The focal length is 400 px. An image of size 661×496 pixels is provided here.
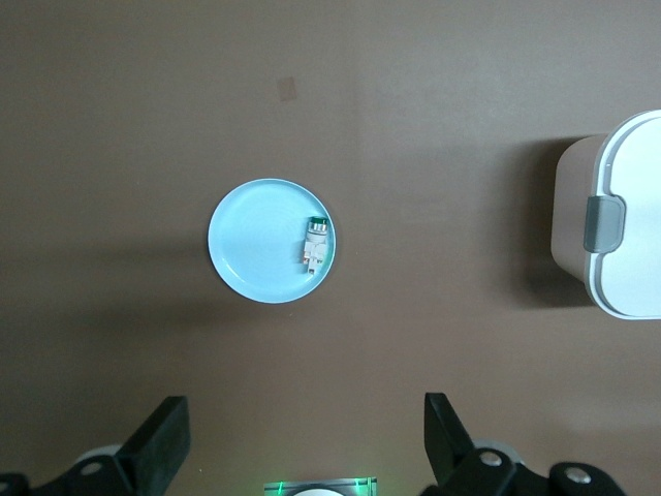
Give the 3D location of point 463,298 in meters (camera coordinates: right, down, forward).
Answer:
(0.202, 0.072, 0.624)

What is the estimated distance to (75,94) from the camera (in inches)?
21.66

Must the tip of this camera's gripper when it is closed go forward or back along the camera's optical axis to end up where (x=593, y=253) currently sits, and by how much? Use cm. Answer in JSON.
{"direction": "forward", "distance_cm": 29.3}

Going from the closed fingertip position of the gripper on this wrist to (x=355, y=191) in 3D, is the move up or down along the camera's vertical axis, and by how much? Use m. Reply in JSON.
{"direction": "up", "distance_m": 0.150}

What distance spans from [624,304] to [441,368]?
27.9cm

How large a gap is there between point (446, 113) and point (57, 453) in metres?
0.83

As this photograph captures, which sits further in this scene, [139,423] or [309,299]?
[139,423]

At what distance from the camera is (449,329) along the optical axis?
63.5 centimetres

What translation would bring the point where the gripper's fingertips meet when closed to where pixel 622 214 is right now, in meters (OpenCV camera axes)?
(0.331, -0.104, 0.277)

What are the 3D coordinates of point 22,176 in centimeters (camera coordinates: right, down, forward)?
(-45.1, -11.0, 57.3)

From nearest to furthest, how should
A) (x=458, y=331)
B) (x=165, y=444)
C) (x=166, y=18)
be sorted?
1. (x=165, y=444)
2. (x=166, y=18)
3. (x=458, y=331)

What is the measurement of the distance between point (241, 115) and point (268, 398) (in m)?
0.44

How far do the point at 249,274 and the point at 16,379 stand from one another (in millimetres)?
426

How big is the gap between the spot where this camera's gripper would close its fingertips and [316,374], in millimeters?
505

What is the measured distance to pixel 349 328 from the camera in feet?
2.08

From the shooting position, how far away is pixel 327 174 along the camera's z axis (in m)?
0.58

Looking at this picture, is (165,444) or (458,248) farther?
(458,248)

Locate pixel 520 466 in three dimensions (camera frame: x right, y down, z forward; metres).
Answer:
(0.050, 0.058, 0.106)

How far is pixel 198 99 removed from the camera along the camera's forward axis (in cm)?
55.4

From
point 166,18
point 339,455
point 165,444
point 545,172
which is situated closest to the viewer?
point 165,444

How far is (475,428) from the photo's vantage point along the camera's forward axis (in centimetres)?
67.5

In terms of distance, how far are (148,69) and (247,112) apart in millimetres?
145

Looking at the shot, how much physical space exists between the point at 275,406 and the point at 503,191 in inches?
19.50

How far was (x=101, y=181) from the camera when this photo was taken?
57.6cm

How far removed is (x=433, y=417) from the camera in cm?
13.4

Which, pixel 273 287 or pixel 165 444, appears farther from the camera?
pixel 273 287

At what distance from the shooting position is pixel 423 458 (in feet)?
2.26
